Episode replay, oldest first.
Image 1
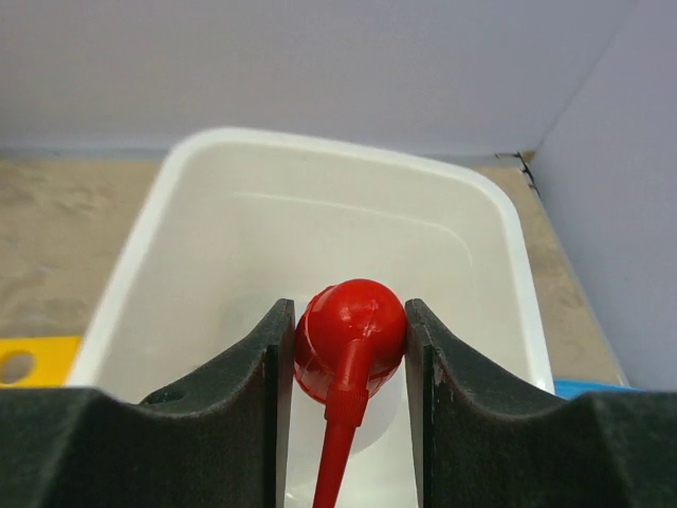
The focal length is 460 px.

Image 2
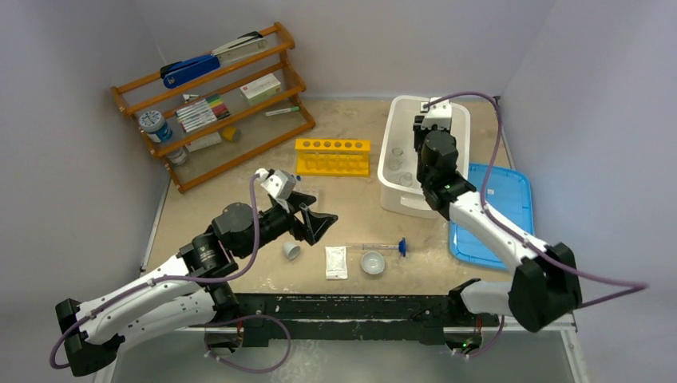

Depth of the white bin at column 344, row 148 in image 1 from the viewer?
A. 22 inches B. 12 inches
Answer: B
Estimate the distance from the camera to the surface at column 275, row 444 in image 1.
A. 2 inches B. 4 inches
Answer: B
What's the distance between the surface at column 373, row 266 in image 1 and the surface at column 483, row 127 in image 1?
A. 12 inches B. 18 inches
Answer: A
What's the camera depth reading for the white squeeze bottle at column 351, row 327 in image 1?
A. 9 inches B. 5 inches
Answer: B
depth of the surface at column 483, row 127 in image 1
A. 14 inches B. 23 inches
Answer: B
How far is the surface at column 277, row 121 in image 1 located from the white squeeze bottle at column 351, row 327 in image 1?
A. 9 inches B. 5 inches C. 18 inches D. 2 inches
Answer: C
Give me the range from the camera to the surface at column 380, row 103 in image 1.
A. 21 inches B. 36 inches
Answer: A
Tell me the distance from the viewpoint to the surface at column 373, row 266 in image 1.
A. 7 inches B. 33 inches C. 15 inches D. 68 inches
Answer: C
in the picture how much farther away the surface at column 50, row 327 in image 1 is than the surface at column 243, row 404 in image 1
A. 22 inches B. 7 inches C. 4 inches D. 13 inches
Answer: D
